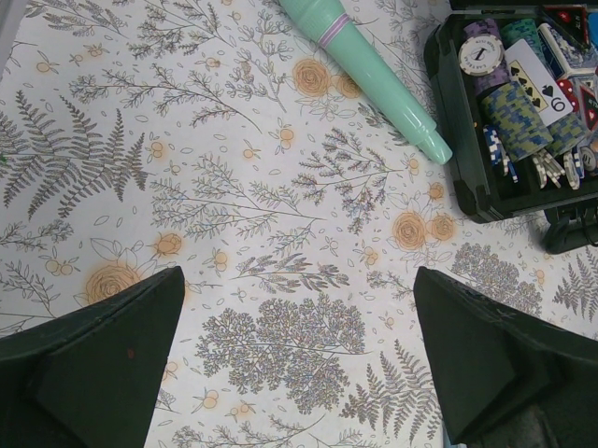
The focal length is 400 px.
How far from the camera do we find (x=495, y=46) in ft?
1.229

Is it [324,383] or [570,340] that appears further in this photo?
[324,383]

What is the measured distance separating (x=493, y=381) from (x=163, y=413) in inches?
11.95

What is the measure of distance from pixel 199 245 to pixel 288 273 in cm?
8.2

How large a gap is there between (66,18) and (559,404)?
41.4 centimetres

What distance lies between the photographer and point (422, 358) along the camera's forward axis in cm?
39.6

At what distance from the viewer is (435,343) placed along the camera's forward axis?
0.126 metres

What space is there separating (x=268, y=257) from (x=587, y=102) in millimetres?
372

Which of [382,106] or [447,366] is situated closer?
[447,366]

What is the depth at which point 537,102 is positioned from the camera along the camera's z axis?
0.387 m

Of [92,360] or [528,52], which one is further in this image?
[528,52]

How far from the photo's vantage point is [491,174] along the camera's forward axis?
0.384 metres

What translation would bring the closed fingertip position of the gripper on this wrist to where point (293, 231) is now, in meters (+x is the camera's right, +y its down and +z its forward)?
(-0.006, -0.014, 0.223)

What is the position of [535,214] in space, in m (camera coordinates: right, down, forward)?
(0.278, -0.011, 0.463)

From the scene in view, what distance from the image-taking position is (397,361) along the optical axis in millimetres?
387

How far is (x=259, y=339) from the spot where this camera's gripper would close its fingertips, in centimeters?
22.1

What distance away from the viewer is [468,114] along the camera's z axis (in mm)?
384

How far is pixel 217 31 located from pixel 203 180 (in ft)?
0.468

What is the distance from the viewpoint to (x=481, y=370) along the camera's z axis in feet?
0.306

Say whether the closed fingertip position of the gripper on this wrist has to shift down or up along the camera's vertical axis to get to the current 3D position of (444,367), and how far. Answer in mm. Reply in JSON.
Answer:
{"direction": "down", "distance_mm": 23}

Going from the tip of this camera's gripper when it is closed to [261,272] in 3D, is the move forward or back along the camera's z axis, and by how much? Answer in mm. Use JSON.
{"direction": "forward", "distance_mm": 210}

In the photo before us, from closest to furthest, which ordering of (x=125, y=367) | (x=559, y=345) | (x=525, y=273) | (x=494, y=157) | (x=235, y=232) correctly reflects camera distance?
(x=559, y=345) → (x=125, y=367) → (x=235, y=232) → (x=494, y=157) → (x=525, y=273)

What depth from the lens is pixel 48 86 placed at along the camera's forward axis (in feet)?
1.072

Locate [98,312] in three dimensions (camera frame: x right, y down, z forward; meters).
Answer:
(-0.049, 0.021, 0.098)

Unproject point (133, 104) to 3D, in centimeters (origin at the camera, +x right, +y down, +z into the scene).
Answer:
(-14.1, -10.2, 34.4)

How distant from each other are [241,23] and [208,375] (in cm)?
32.1

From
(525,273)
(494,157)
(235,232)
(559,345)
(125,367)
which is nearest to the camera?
(559,345)
